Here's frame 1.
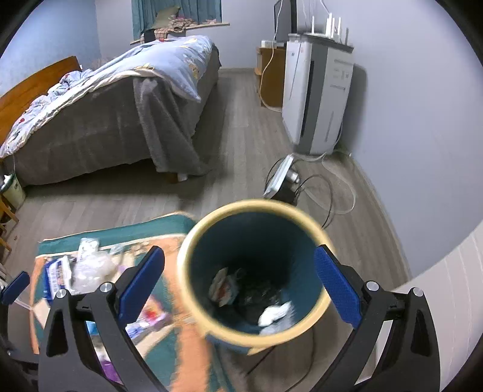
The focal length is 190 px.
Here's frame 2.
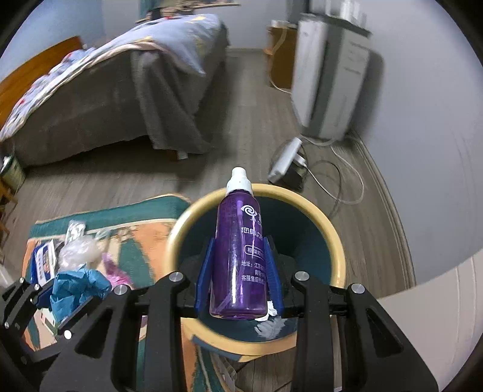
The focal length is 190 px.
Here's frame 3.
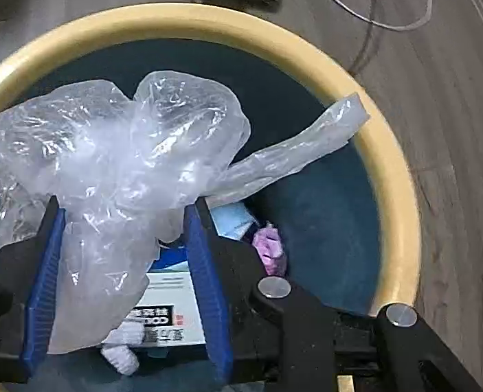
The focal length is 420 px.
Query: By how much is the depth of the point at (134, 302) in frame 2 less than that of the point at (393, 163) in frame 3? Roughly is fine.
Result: 6 inches
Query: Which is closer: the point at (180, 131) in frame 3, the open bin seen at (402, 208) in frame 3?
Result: the point at (180, 131) in frame 3
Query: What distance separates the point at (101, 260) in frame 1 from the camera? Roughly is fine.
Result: 11 inches
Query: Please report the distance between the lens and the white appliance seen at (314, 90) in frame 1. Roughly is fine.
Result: 26 inches
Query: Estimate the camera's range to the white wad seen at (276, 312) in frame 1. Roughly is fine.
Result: 16 inches
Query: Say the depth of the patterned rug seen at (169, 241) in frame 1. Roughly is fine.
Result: 13 inches
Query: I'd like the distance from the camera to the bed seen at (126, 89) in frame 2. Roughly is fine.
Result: 18 inches
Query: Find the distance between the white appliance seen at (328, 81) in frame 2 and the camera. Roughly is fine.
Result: 23 inches
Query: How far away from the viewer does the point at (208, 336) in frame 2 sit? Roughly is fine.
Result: 7 inches
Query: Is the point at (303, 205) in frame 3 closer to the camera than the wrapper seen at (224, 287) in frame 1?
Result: yes
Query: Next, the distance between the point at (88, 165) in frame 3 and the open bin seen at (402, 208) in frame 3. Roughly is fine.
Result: 6 inches
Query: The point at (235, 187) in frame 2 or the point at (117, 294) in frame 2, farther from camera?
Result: the point at (235, 187) in frame 2
